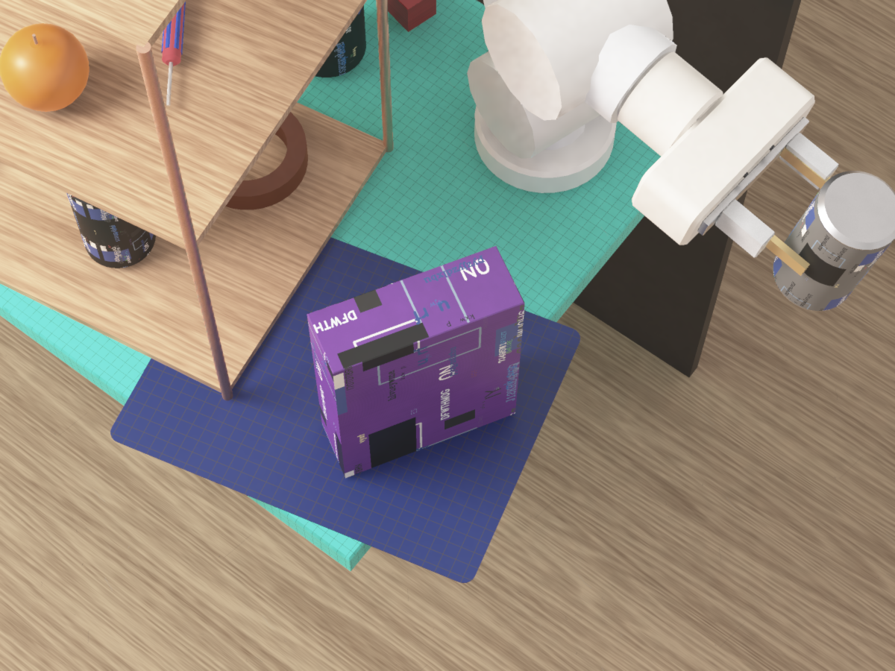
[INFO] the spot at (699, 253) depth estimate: 2.19 m.
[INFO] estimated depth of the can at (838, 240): 1.34 m.
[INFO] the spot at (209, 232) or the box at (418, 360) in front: The box at (418, 360).
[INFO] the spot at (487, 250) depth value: 1.47 m.
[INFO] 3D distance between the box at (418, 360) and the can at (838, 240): 0.35 m.
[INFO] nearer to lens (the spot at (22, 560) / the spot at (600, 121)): The spot at (600, 121).
